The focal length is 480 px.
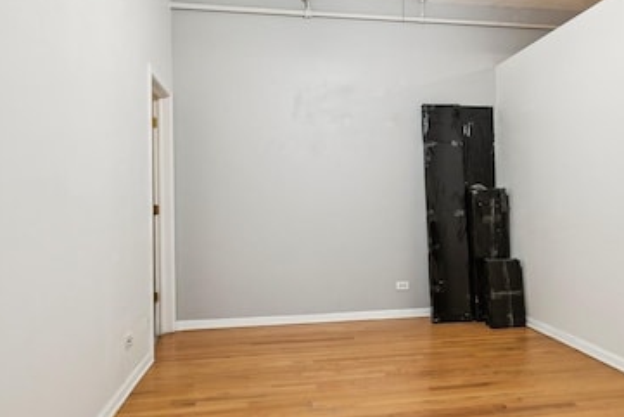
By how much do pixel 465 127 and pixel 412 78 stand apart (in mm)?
702

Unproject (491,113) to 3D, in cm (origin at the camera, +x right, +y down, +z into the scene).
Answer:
(176, -93, 447)

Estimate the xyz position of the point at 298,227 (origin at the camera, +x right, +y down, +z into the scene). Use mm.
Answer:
(-109, 174, 4445)

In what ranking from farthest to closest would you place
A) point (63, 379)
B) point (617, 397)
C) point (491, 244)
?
point (491, 244) > point (617, 397) > point (63, 379)

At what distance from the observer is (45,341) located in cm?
188

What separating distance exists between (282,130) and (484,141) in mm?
1937

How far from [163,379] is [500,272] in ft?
9.31

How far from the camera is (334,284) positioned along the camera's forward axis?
176 inches

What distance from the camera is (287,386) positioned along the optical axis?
2926 mm

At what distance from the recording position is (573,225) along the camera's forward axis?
3.43 meters

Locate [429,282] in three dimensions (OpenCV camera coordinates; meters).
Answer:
(1.14, 0.71, 4.45)

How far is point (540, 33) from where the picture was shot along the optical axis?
473 cm

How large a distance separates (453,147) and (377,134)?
29.0 inches

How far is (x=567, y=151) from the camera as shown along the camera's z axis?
346 cm

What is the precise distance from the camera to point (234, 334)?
4.16 metres

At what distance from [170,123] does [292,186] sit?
3.89ft

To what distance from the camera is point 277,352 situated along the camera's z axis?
361 cm

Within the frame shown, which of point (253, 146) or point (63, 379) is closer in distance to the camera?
point (63, 379)

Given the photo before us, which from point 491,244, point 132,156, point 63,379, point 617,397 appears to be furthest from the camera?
point 491,244

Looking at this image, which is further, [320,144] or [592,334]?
[320,144]

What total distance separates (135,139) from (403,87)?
2552mm

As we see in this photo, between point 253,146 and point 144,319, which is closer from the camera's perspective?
point 144,319

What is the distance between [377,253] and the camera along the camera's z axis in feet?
14.8
